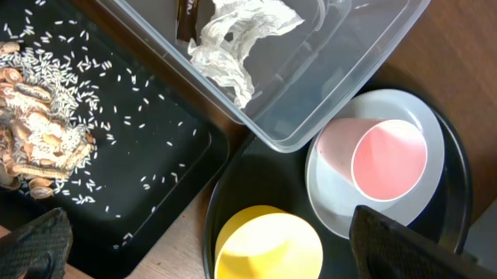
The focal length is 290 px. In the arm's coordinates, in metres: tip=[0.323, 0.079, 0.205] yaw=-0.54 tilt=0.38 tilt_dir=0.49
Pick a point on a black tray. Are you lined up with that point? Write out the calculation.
Black tray: pixel (140, 156)
Where the gripper would land: (171, 126)
Offset right in the image ≈ -0.032 m
Offset up in the image ≈ -0.032 m
Image right, in the arm's axes = (cos(yaw), sin(yaw)) = (cos(-0.54), sin(-0.54)) = (0.858, -0.514)
Image up, in the arm's axes = (-sin(yaw), cos(yaw)) = (0.514, 0.858)
Move = offset right * image right + offset up * image up = -0.032 * (0.858, -0.514) + (-0.032) * (0.514, 0.858) = (-0.044, -0.011) m
Goal = tip + move = (0.323, 0.079) + (-0.044, -0.011) = (0.279, 0.068) m
Length of the move = sqrt((-0.044)^2 + (-0.011)^2) = 0.045 m
Lined up (within 0.02 m)? 0.045 >= 0.02, so no
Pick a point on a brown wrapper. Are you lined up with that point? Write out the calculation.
Brown wrapper: pixel (186, 16)
Where the gripper would land: (171, 126)
Offset right in the image ≈ 0.012 m
Offset up in the image ≈ 0.103 m
Image right, in the arm's axes = (cos(yaw), sin(yaw)) = (cos(-0.54), sin(-0.54)) = (0.858, -0.514)
Image up, in the arm's axes = (-sin(yaw), cos(yaw)) = (0.514, 0.858)
Move = offset right * image right + offset up * image up = 0.012 * (0.858, -0.514) + 0.103 * (0.514, 0.858) = (0.063, 0.082) m
Goal = tip + move = (0.323, 0.079) + (0.063, 0.082) = (0.386, 0.161) m
Length of the move = sqrt(0.063^2 + 0.082^2) = 0.103 m
Lined up (within 0.02 m)? 0.103 >= 0.02, so no
